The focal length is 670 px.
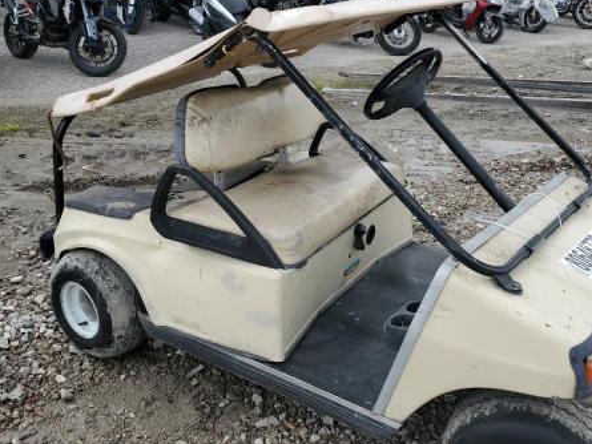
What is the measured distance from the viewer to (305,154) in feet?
11.2

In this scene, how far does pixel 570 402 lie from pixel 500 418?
0.69ft

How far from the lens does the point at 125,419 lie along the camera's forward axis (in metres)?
2.59

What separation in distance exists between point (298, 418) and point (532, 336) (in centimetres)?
110

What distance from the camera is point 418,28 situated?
924 cm

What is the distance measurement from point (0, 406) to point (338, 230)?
145 centimetres

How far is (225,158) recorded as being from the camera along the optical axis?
2.60 meters

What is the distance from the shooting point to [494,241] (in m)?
2.04

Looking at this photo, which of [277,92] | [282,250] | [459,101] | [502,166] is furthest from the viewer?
[459,101]

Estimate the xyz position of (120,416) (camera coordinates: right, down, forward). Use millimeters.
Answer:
(-657, 731, 2608)

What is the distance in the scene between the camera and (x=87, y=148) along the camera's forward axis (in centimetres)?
537

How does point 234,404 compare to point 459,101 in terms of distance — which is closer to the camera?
point 234,404

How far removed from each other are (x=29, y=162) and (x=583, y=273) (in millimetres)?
4196

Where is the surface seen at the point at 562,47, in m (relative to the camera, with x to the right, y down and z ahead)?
(4.22, -2.78, 10.34)

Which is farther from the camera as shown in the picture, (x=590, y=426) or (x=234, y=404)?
(x=234, y=404)

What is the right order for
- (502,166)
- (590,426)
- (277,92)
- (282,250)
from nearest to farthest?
(590,426) → (282,250) → (277,92) → (502,166)

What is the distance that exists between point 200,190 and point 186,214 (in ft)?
1.57

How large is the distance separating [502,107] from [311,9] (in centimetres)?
501

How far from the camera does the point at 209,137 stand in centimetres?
251

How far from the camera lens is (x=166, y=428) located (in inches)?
100.0

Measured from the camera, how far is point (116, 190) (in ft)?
9.72

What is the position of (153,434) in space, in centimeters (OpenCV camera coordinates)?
(-51, 77, 251)

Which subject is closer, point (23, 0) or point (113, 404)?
point (113, 404)
